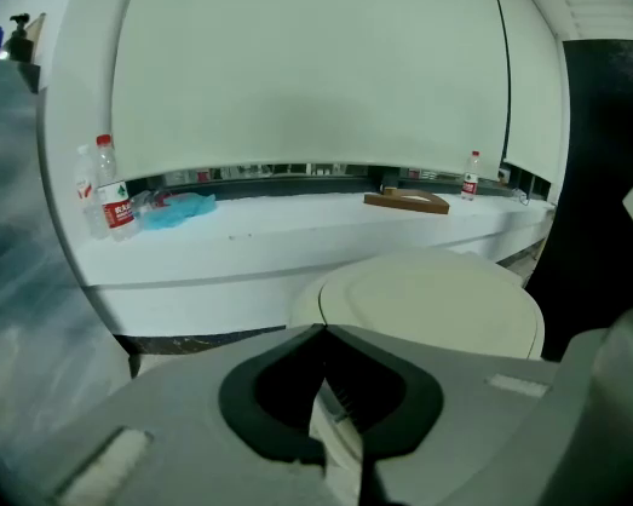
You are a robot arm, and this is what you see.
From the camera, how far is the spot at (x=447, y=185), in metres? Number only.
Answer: 0.722
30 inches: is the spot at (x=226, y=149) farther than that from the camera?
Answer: No.
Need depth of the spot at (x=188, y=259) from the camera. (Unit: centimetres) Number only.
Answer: 31.6
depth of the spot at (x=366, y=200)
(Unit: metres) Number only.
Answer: 0.514
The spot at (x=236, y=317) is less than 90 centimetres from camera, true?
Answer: Yes.
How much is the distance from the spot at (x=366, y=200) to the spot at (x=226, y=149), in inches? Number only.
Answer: 16.2
